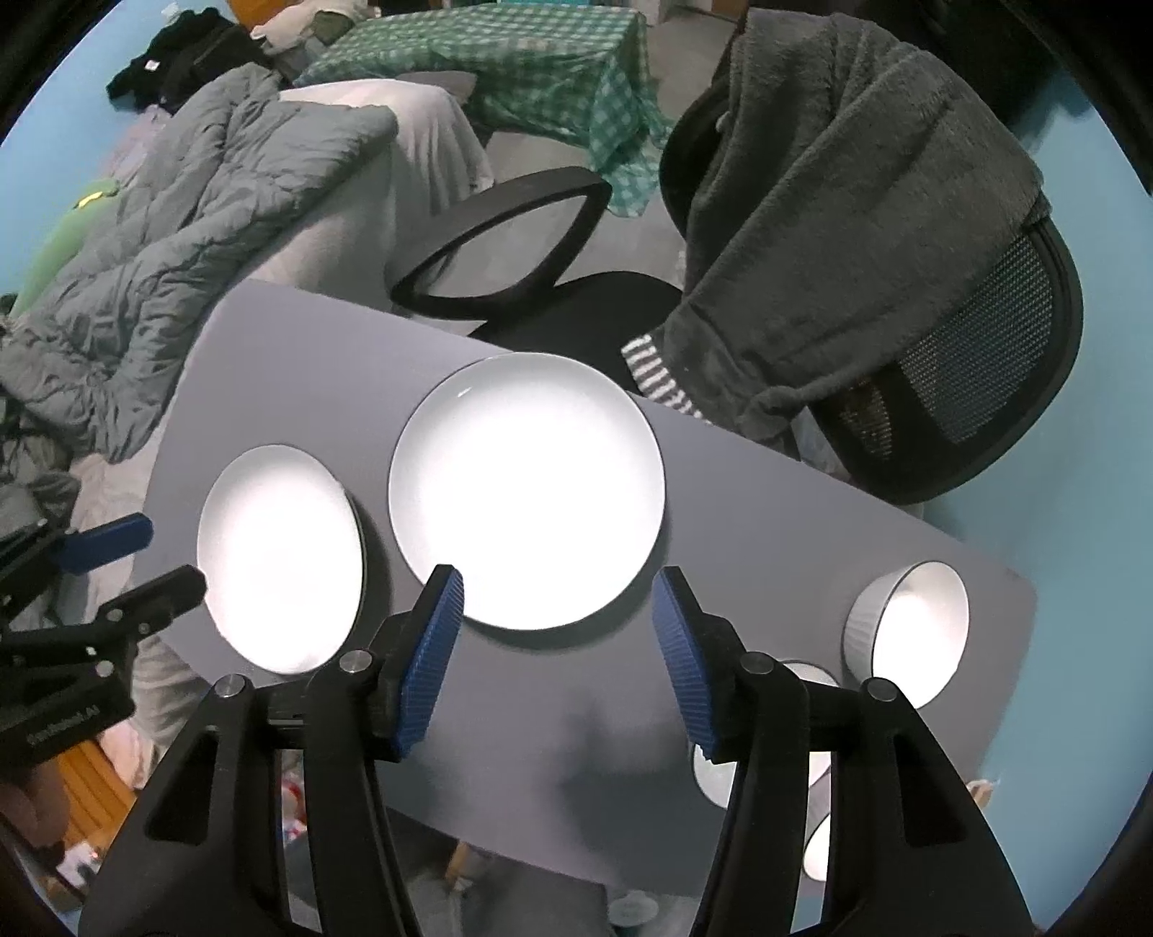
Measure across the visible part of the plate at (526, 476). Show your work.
True span ≈ 16.5 cm
Edge pixels: (417, 407), (638, 572)
Span in the image = √((638 − 417)² + (572 − 407)²) = 276 px
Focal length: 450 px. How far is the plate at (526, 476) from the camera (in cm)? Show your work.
Distance from the camera = focal length × true span / span in the image = 450 × 16.5 / 276 = 26.9 cm
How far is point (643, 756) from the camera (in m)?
0.259
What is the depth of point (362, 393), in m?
0.309
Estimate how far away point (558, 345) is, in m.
0.529
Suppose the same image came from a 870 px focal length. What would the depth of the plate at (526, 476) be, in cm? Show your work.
Distance from the camera = focal length × true span / span in the image = 870 × 16.5 / 276 = 52.0 cm
